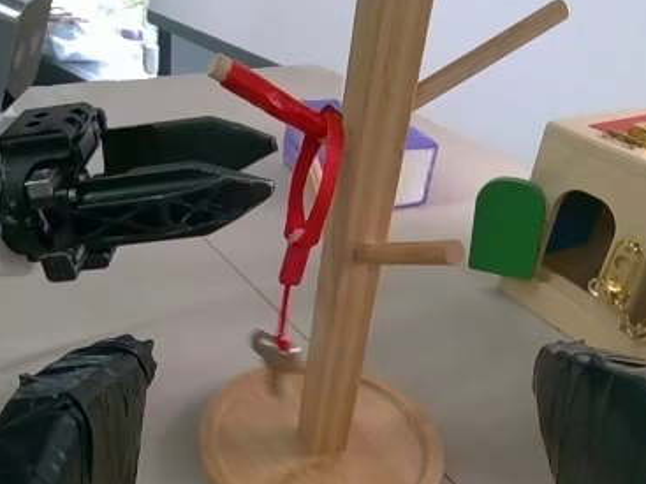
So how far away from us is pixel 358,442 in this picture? 35.4 cm
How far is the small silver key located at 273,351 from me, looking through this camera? 38.6 cm
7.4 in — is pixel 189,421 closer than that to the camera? nope
